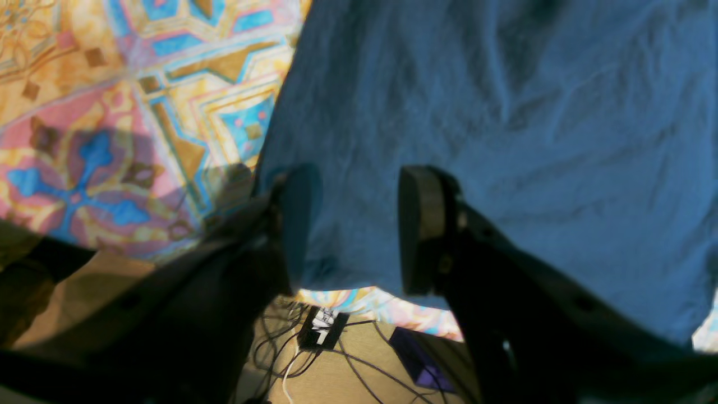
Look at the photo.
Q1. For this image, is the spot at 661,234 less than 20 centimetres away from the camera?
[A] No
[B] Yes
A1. A

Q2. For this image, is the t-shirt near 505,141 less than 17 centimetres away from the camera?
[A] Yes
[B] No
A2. B

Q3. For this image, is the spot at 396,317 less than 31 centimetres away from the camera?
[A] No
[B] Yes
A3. B

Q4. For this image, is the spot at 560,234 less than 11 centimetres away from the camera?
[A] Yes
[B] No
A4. B

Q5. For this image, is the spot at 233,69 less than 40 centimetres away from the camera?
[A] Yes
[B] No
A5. A

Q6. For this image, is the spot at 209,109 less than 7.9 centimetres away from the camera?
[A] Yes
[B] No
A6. B

